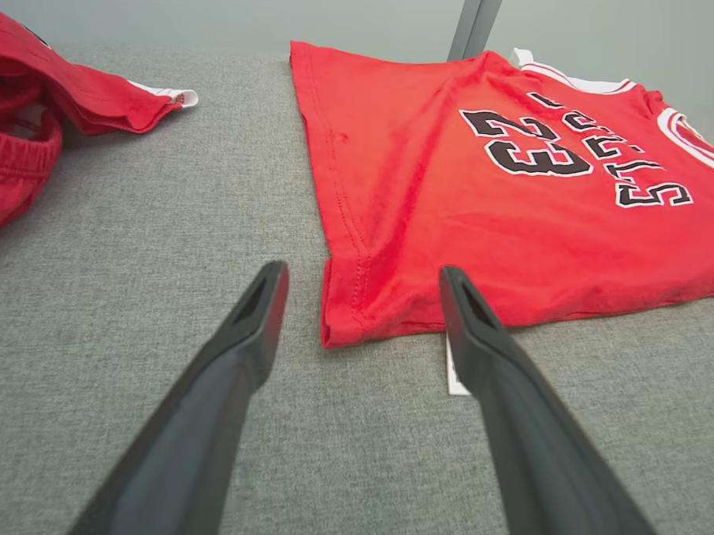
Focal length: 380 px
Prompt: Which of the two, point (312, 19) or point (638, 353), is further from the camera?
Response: point (312, 19)

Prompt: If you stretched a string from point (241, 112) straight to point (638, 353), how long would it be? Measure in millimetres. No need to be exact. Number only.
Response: 277

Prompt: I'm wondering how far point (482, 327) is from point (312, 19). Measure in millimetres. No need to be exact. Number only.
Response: 545

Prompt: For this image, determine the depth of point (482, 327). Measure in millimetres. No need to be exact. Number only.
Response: 85

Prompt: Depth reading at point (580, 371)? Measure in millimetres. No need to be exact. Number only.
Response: 178

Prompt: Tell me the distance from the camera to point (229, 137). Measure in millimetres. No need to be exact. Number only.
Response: 239

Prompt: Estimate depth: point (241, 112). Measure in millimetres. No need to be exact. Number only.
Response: 259

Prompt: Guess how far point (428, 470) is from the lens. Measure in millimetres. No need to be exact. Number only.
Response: 145

